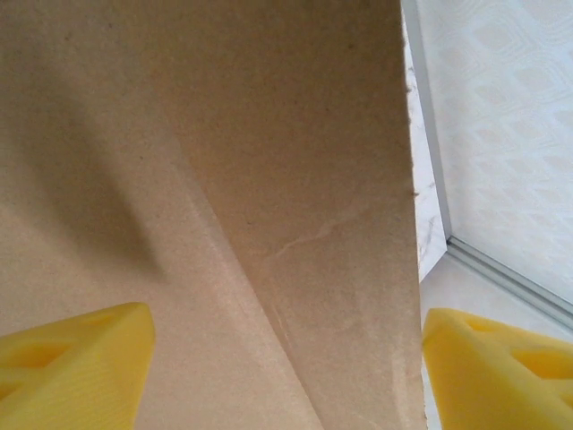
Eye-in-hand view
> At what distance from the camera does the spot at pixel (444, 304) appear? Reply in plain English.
Looking through the camera, the spot at pixel (444, 304) is about 26.7 inches away.
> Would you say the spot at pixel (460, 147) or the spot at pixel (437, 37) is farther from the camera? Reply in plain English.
Ranking the spot at pixel (460, 147) and the spot at pixel (437, 37) by depth, the farther comes out as the spot at pixel (460, 147).
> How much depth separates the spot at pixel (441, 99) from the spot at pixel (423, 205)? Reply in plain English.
How much farther the spot at pixel (423, 205) is than the spot at pixel (441, 99) from the camera: 4.3 inches.
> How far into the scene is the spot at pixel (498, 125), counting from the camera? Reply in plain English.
The distance between the lens and the spot at pixel (498, 125) is 13.7 inches.
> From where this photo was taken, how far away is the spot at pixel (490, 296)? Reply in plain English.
The depth at the spot at pixel (490, 296) is 25.6 inches.
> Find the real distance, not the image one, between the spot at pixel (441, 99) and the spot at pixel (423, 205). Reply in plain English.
Between the spot at pixel (441, 99) and the spot at pixel (423, 205), the distance is 6.2 inches.
